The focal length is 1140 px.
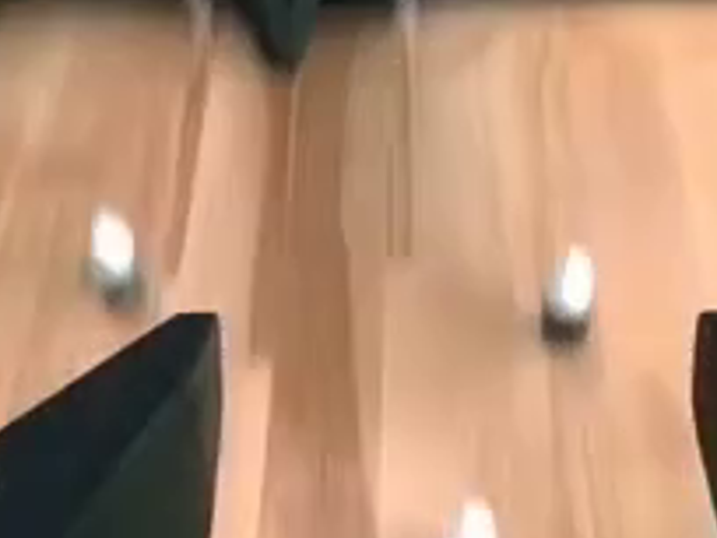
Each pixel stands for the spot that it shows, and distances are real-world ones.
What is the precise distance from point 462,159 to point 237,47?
0.449 feet

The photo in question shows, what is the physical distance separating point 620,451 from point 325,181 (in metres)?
0.178

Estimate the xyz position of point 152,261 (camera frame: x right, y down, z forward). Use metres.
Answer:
(-0.088, -0.004, 0.494)

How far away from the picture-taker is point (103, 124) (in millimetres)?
545

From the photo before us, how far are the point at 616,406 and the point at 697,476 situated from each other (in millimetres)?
39

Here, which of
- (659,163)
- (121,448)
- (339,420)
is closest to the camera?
(121,448)

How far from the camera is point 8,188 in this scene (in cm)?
52.3

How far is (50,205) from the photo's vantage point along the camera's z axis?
0.516 meters

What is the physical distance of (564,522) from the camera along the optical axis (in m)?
0.418

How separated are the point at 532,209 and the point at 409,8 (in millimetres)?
143

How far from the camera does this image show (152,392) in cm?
8.7

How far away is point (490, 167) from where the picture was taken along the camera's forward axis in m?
0.518

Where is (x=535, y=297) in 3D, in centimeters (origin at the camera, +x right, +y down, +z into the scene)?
(7.3, 1.1, 47.5)

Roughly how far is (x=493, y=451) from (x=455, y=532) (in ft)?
0.192

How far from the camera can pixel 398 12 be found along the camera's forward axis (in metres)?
0.582

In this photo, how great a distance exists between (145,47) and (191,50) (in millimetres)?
24

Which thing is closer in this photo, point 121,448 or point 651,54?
point 121,448

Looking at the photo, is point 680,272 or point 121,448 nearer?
point 121,448

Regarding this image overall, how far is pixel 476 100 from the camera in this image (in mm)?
545

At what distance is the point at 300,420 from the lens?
17.57 inches

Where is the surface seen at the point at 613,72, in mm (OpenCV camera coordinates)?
(125, -97, 552)

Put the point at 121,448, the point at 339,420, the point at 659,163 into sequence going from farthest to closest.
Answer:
the point at 659,163
the point at 339,420
the point at 121,448

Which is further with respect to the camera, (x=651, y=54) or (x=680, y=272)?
(x=651, y=54)
